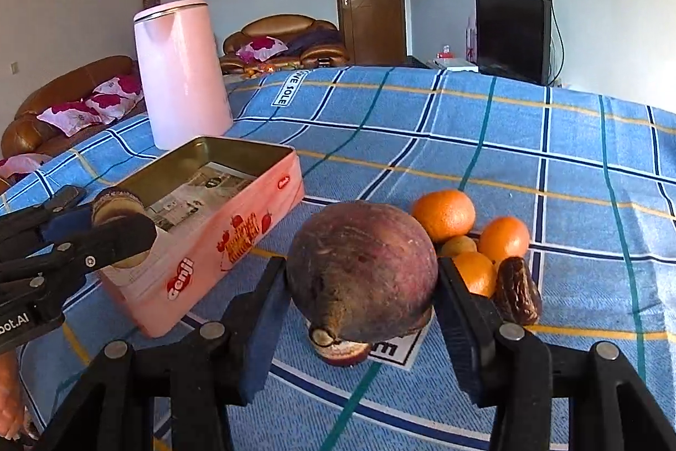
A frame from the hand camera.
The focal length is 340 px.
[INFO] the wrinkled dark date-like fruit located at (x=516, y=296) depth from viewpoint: 6.5 inches.
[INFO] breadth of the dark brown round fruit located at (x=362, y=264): 1.9 inches.
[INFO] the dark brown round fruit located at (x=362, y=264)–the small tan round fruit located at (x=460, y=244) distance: 5.5 inches.
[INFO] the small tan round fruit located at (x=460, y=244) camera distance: 8.5 inches.
